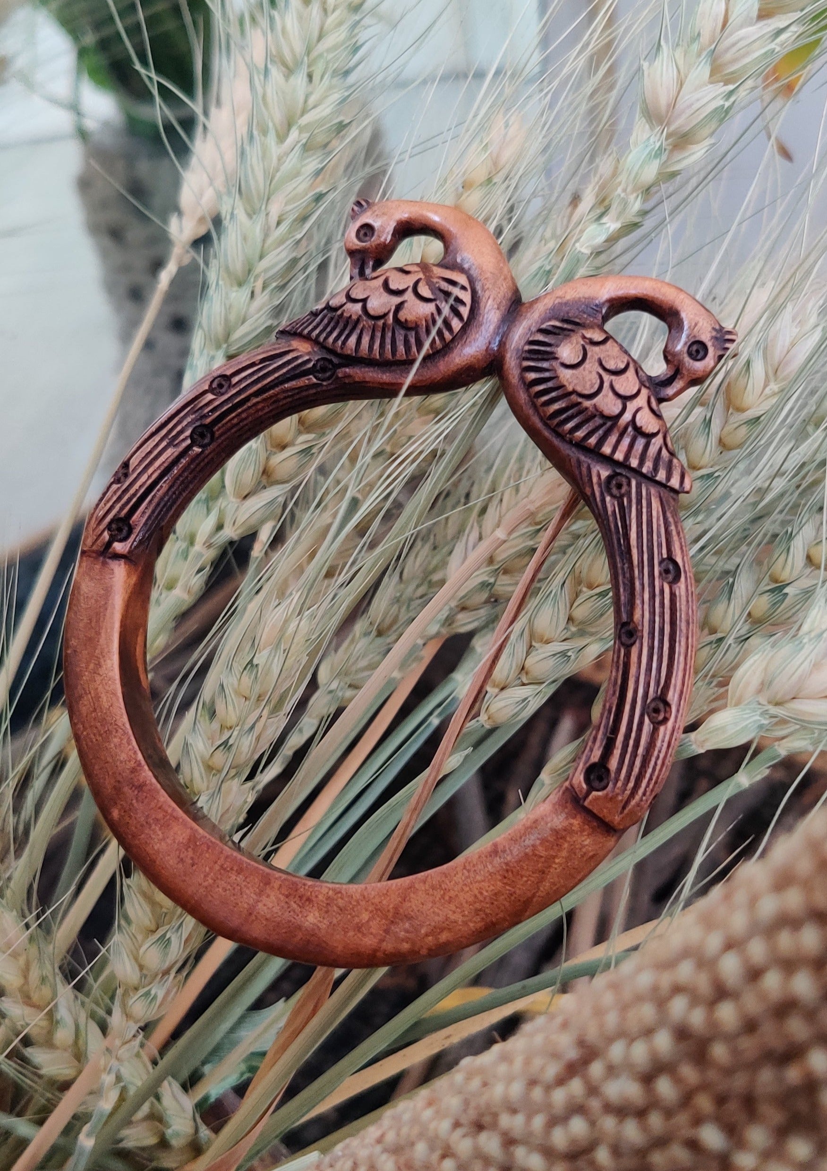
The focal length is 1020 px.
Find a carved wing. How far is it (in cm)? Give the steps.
Pixel: (390, 314)
Edges: (285, 330), (470, 298)
Size in pixels = √((470 - 285)² + (330 - 298)²) = 188 px
Physical size ≈ 2.3 cm
Distance = focal length × physical size / size in pixels = 1020 × 2.3 / 188 = 12.5 cm
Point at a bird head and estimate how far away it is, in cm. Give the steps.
Pixel: (691, 349)
Edges: (663, 401), (710, 313)
Size in pixels = √((710 - 663)² + (401 - 313)²) = 100 px
Physical size ≈ 1.2 cm
Distance = focal length × physical size / size in pixels = 1020 × 1.2 / 100 = 12.2 cm
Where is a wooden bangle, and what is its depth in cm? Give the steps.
Pixel: (375, 365)
Edges: (234, 939), (557, 289)
Size in pixels = √((557 - 234)² + (939 - 289)²) = 726 px
Physical size ≈ 8.4 cm
Distance = focal length × physical size / size in pixels = 1020 × 8.4 / 726 = 11.8 cm
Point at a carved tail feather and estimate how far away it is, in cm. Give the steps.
Pixel: (638, 643)
Edges: (632, 822), (642, 478)
Size in pixels = √((642 - 632)² + (822 - 478)²) = 344 px
Physical size ≈ 3.9 cm
Distance = focal length × physical size / size in pixels = 1020 × 3.9 / 344 = 11.6 cm
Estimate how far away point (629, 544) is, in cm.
11.6
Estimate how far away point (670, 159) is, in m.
0.129
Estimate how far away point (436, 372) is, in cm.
12.3
